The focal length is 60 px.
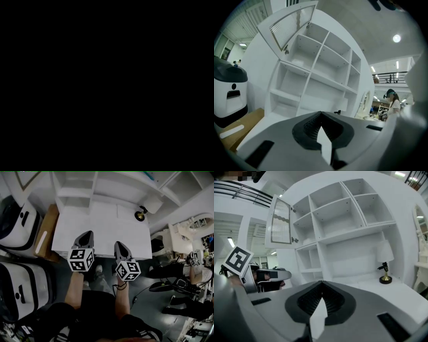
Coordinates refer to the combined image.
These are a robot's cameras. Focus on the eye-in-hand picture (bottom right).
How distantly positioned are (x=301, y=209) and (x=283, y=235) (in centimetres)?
58.2

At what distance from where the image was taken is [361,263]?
0.568 m

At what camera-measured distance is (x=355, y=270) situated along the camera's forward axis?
598 millimetres

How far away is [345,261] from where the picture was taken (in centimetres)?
63.5

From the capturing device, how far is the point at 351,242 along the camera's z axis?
1.940 ft

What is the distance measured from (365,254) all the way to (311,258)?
669 millimetres

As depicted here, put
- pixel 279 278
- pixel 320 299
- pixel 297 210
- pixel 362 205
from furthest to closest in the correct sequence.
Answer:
pixel 297 210 > pixel 362 205 > pixel 279 278 > pixel 320 299

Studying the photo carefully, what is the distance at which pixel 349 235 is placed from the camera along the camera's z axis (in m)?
0.471

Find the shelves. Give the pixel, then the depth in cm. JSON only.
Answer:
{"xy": [352, 215], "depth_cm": 51.7}

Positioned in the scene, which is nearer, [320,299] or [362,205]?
[320,299]

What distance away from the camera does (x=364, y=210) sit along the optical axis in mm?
472

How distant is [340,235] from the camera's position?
1.431 feet

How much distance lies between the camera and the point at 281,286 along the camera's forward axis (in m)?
0.165

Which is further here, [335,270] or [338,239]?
[335,270]

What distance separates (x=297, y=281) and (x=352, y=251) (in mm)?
1063

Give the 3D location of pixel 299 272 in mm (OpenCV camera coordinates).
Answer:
(-237, 177, 606)

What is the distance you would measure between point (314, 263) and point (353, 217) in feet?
2.442

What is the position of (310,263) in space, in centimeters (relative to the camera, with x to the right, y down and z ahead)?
(-14.0, 9.6, 79.2)
